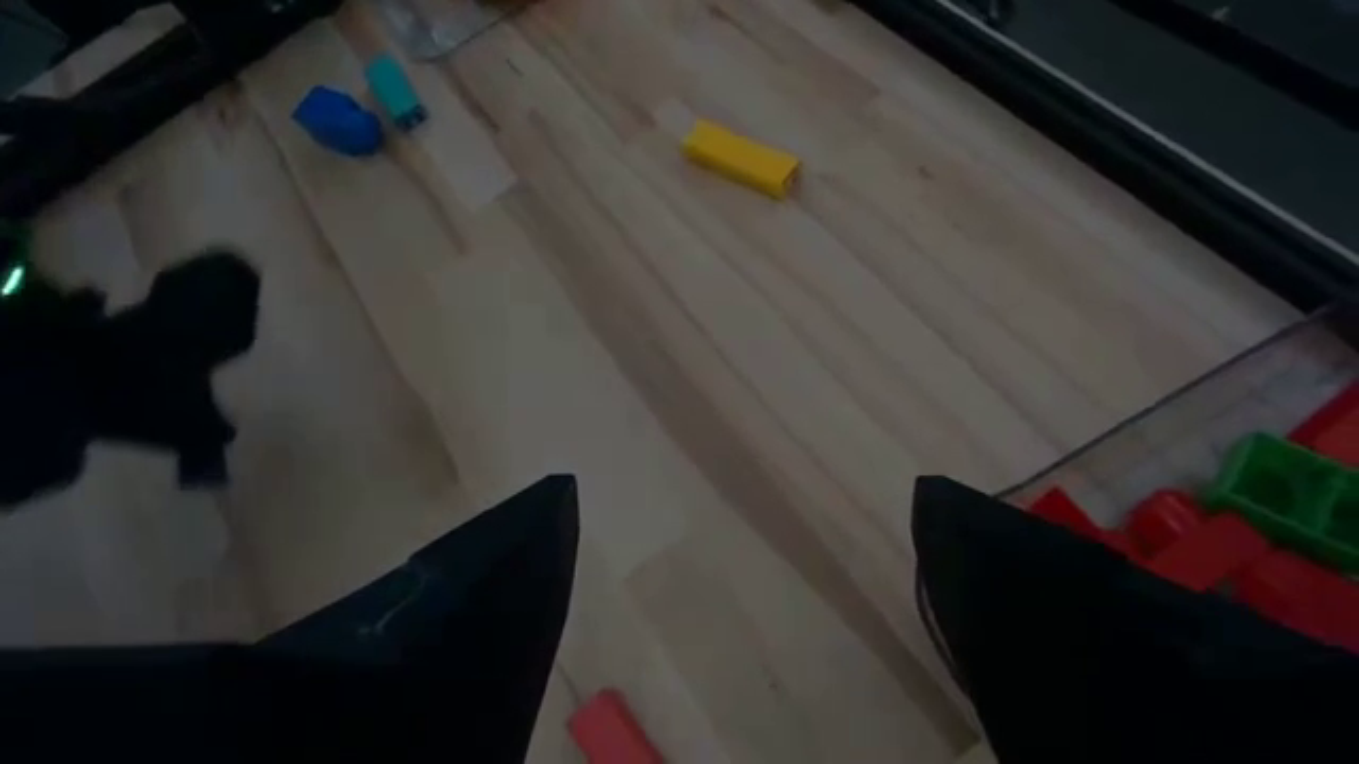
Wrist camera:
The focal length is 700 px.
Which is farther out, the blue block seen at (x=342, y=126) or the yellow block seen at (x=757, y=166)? the blue block
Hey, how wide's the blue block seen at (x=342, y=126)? ~4.1cm
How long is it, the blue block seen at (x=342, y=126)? ~6.3cm
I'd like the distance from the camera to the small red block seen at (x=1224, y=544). ~26.5cm
